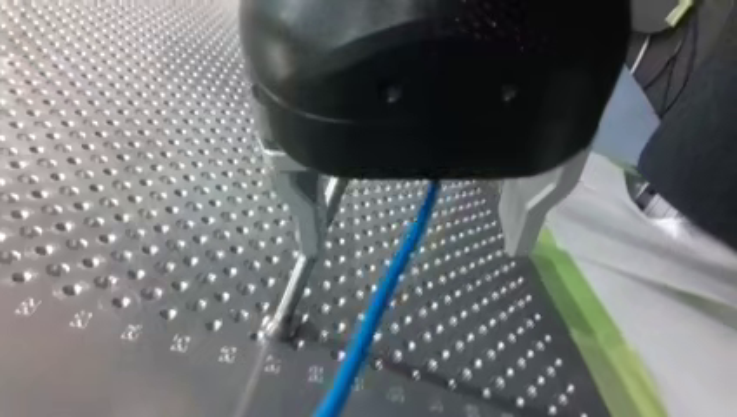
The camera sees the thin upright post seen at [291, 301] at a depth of 0.242 m.
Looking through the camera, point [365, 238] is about 0.352 m away.
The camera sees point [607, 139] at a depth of 0.970 m.
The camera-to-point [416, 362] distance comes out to 0.270 m.
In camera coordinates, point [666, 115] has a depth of 0.895 m.
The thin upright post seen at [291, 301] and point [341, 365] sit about 0.039 m from each other.
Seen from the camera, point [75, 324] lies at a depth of 0.212 m.
